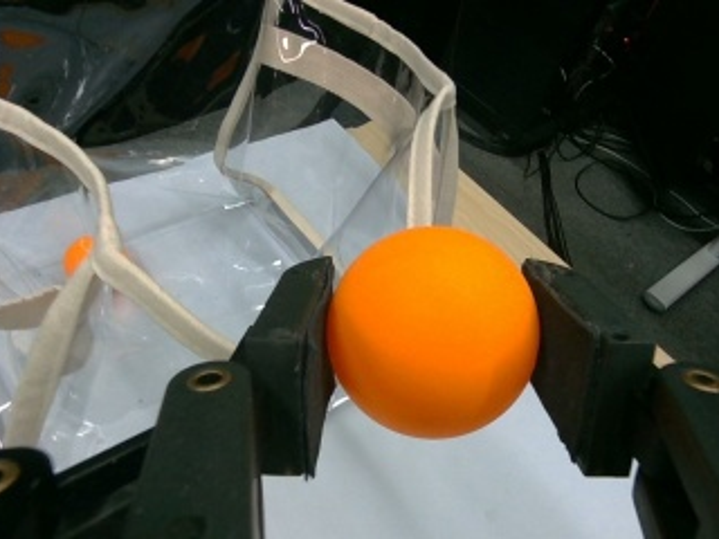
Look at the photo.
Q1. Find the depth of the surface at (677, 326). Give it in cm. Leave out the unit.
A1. 125

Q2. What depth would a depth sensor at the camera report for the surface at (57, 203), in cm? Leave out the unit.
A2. 39

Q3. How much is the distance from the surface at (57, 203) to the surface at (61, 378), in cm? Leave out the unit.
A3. 28

